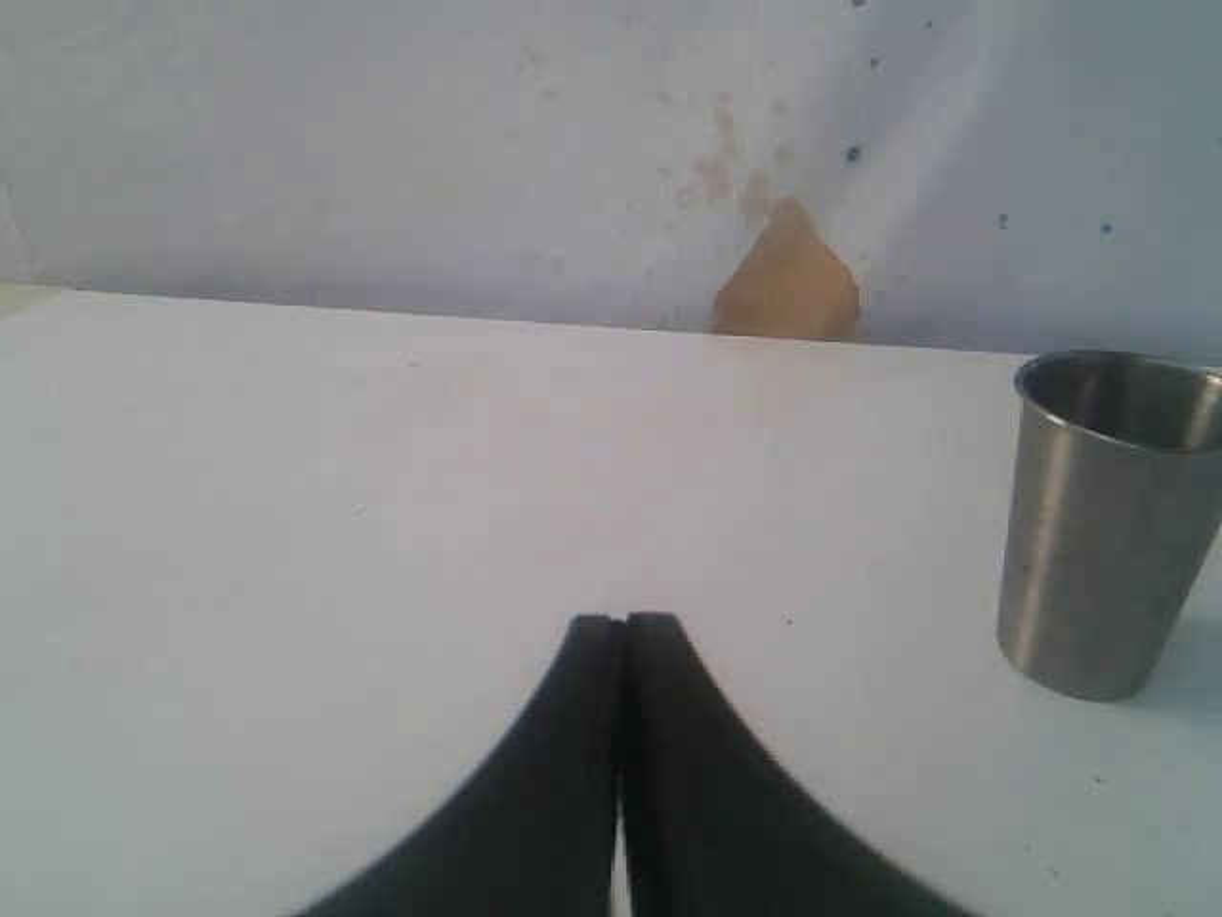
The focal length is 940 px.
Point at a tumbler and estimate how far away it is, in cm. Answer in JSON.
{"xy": [1108, 522], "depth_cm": 32.6}
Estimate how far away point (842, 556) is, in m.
0.449
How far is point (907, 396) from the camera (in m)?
0.625
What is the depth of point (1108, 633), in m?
0.347
